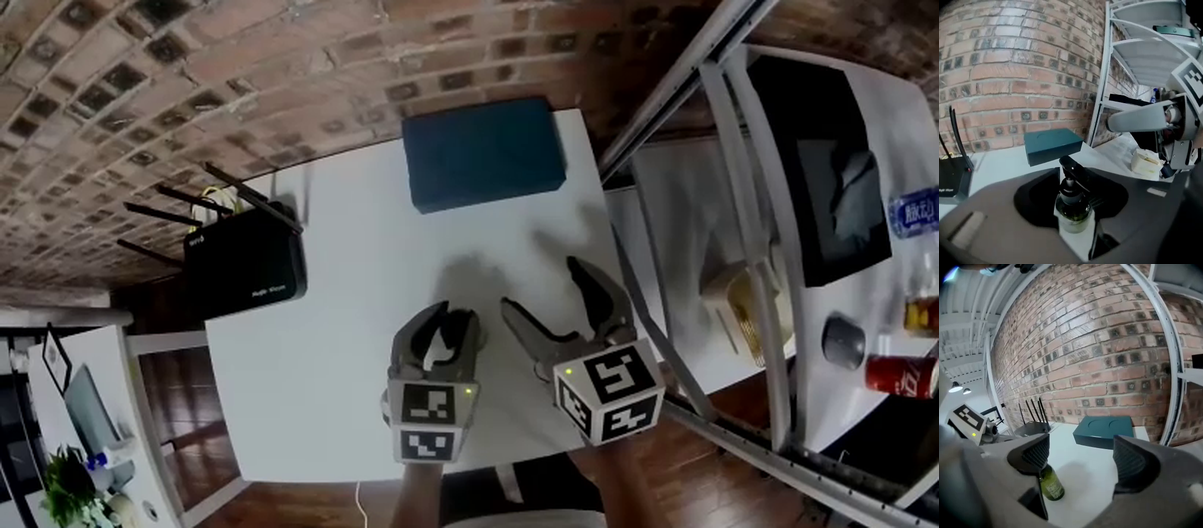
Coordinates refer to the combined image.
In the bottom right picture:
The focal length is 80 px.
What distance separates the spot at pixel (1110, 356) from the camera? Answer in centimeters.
28.3 centimeters
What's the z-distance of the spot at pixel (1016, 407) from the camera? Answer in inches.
39.5 inches
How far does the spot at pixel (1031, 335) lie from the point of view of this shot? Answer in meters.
0.486 meters
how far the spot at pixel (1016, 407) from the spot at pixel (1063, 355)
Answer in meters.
1.019 meters
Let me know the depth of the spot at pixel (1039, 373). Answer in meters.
0.536 meters
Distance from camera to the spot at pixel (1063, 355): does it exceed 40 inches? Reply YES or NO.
NO
